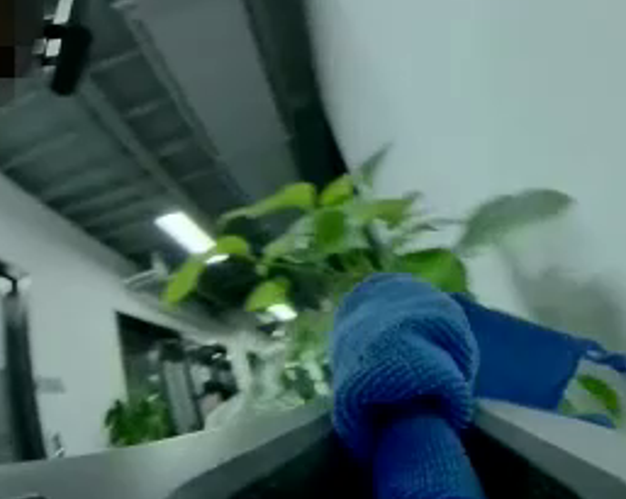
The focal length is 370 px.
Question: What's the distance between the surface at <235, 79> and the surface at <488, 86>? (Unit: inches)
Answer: I get 79 in.

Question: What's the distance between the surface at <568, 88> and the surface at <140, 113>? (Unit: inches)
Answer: I get 116 in.

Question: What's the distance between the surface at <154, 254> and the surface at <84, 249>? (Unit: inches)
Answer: I get 39 in.

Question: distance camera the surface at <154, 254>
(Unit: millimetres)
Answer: 4597 mm, roughly.

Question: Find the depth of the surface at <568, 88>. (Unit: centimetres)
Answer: Somewhere near 38 cm.

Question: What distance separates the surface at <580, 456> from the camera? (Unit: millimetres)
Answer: The camera is 58 mm from the surface at <580, 456>.

